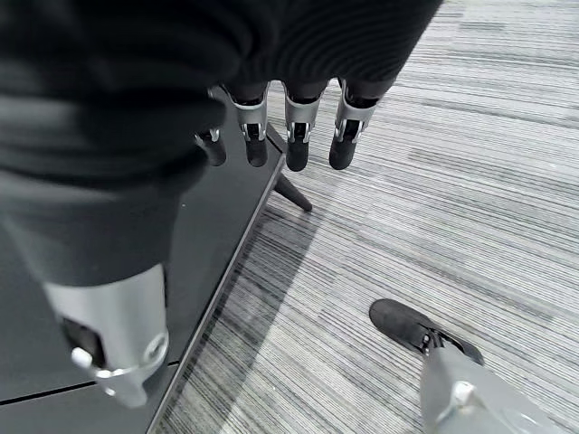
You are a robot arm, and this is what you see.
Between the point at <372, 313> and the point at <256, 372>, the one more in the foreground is the point at <372, 313>.
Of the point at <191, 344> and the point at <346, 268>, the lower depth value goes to the point at <191, 344>.
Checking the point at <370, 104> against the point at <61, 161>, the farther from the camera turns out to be the point at <370, 104>.
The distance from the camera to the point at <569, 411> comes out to 40.3 centimetres.
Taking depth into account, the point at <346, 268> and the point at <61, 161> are 58.0 centimetres apart.
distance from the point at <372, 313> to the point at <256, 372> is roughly 28.2 centimetres
